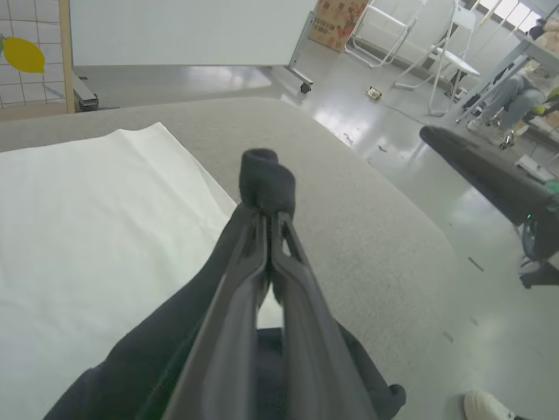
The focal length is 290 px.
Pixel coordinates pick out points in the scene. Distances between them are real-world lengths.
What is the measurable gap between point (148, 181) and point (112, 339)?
0.159 metres

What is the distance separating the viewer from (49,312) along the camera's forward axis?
18.1 centimetres

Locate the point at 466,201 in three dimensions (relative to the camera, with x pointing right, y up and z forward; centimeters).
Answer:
(92.8, 4.4, 148.7)

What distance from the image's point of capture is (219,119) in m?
0.441

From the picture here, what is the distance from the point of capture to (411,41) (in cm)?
278.0

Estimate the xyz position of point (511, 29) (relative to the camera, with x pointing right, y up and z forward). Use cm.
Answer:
(216.9, 168.4, 267.0)

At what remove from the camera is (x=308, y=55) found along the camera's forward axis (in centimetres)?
207.8

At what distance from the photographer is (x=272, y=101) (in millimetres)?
583

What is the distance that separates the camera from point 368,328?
298mm

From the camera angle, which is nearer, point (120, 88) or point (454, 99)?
point (120, 88)

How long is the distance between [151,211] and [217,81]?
114.2 centimetres

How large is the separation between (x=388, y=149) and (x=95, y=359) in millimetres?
1557

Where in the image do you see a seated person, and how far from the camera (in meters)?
[544,70], 2.380 meters

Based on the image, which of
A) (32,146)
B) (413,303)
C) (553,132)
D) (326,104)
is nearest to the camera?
(32,146)

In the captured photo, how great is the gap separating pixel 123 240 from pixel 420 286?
34.8cm

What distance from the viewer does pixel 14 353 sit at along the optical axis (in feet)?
0.524

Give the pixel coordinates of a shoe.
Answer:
(485, 406)

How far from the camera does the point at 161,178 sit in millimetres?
303

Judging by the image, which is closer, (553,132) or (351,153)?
(351,153)
